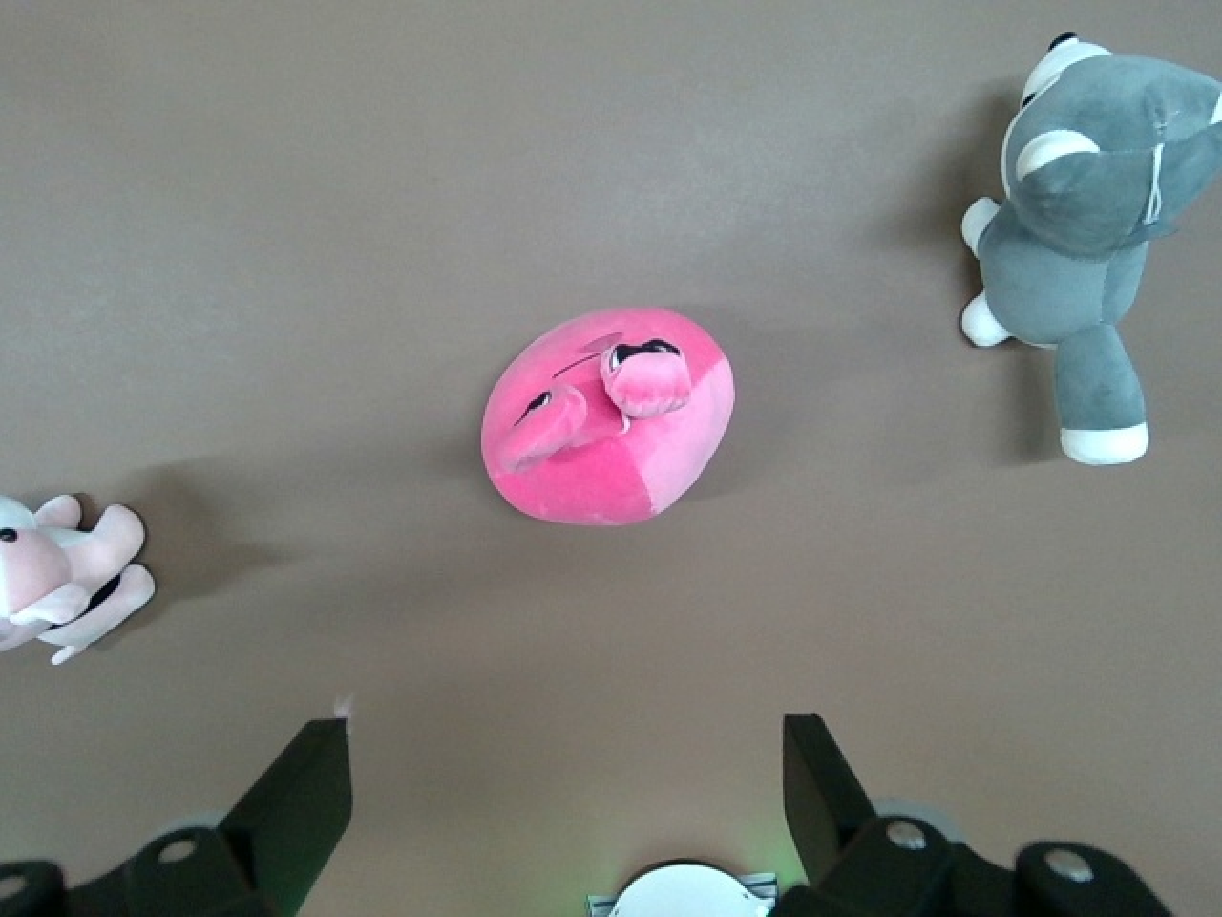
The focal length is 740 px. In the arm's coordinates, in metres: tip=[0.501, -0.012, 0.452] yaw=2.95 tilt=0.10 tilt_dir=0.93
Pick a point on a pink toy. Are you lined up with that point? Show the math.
Pink toy: pixel (608, 415)
Going straight down, the gripper lands at: (615, 454)
Error right in the image ≈ -0.004 m
Error up in the image ≈ 0.027 m
Image right, in the arm's axes = (cos(yaw), sin(yaw)) = (cos(2.95), sin(2.95)) = (-0.982, 0.190)
Image up, in the arm's axes = (-sin(yaw), cos(yaw)) = (-0.190, -0.982)
Move = error right · image right + error up · image up = -0.004 · (-0.982, 0.190) + 0.027 · (-0.190, -0.982) = (-0.001, -0.027) m
Target = tip + move = (0.501, -0.012) + (-0.001, -0.027) = (0.500, -0.039) m
Length of the move = √((-0.001)² + (-0.027)²) = 0.027 m
Lined up (within 0.02 m)? 0.027 ≥ 0.02, so no
